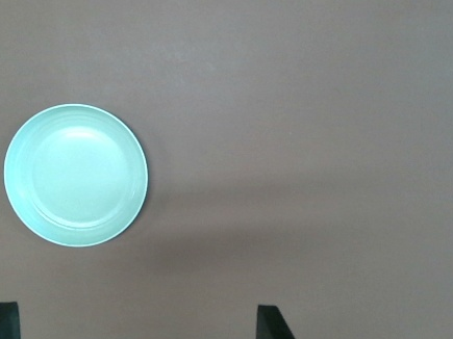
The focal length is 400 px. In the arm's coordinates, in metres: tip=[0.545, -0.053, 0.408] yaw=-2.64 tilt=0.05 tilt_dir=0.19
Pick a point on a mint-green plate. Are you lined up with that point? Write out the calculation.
Mint-green plate: pixel (75, 160)
Where the gripper would land: (172, 181)
Gap right in the picture ≈ -0.137 m
Gap up in the picture ≈ 0.032 m
Picture right, in the arm's axes = (cos(yaw), sin(yaw)) = (cos(-2.64), sin(-2.64)) = (-0.877, -0.481)
Picture up, in the arm's axes = (-sin(yaw), cos(yaw)) = (0.481, -0.877)
Move = gap right · picture right + gap up · picture up = -0.137 · (-0.877, -0.481) + 0.032 · (0.481, -0.877) = (0.136, 0.038) m
New position = tip + move = (0.545, -0.053) + (0.136, 0.038) = (0.681, -0.015) m
Length of the move = √(0.136² + 0.038²) = 0.141 m
Lined up (within 0.02 m)? 0.141 ≥ 0.02, so no
